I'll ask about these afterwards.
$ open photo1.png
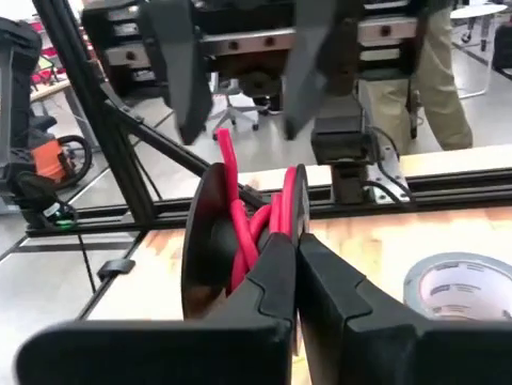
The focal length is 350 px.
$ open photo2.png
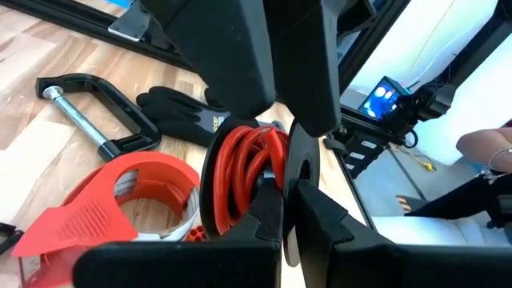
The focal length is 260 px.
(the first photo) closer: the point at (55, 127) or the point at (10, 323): The point at (10, 323)
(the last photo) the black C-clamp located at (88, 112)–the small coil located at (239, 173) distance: 29.6 centimetres
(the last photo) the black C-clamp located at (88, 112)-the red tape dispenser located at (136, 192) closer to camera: The red tape dispenser
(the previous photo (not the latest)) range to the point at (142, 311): 45.9 centimetres
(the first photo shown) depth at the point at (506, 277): 29.1 centimetres
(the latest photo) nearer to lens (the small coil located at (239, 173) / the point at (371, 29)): The small coil located at (239, 173)
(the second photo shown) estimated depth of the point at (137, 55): 45.5 centimetres
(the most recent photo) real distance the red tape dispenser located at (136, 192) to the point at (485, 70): 326.8 centimetres
